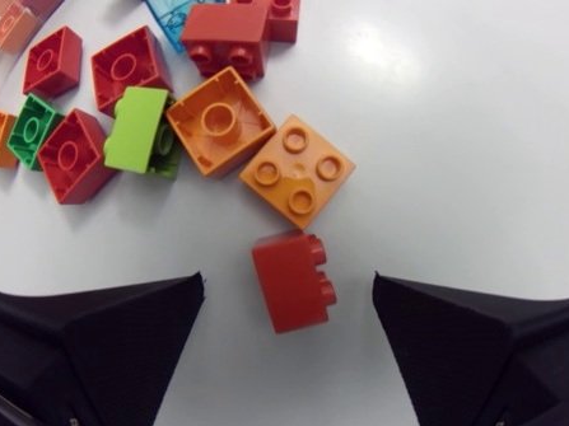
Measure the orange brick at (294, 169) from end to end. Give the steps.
Real size ~ 3.1 cm
Opposite edges: (265, 144), (329, 198)
Apparent size = sqrt((329 - 265)**2 + (198 - 144)**2) = 84 px
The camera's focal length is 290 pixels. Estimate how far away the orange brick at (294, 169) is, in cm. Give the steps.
Depth = focal length * real size / apparent size = 290 * 3.1 / 84 = 10.7 cm
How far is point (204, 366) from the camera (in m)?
0.124
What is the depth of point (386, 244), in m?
0.125
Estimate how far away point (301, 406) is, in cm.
12.5
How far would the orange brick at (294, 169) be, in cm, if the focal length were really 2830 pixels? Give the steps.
Depth = focal length * real size / apparent size = 2830 * 3.1 / 84 = 104.4 cm
